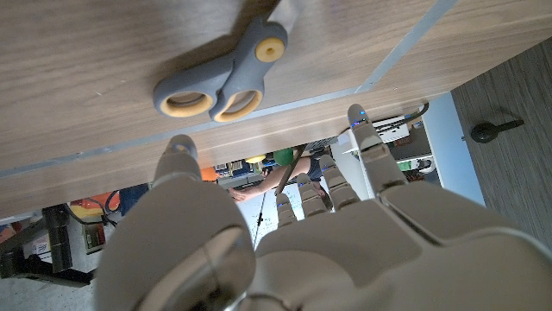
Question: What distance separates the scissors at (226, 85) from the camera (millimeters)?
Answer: Approximately 139 millimeters.

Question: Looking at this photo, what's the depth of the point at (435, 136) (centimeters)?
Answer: It's roughly 120.5 centimeters from the lens.

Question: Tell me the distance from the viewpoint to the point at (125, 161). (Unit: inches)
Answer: Depth: 10.9 inches.

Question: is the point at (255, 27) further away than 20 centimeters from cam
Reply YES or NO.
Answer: NO.

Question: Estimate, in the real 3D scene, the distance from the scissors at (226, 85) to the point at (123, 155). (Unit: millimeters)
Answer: Estimated: 207 millimeters.

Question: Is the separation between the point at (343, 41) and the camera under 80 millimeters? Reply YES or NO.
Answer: NO.

